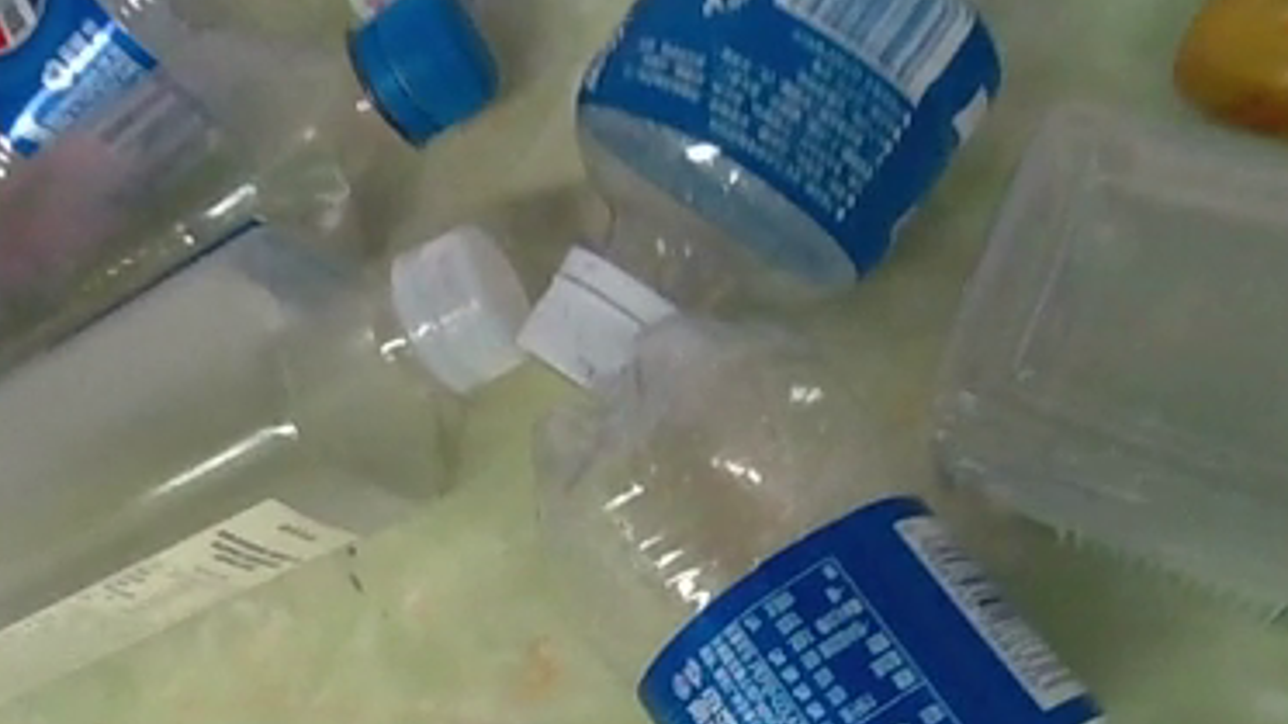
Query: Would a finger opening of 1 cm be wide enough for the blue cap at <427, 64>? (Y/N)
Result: N
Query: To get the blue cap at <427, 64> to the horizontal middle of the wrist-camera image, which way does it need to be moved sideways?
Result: right
